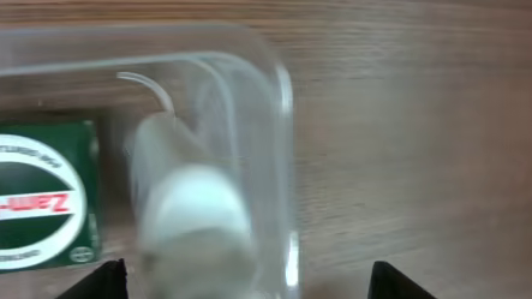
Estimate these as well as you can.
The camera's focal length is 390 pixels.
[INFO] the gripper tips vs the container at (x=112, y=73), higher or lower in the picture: lower
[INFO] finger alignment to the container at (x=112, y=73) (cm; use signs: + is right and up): (-6.4, 2.1)
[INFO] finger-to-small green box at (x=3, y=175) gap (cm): 10.7
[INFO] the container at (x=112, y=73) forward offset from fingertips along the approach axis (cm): 10.5
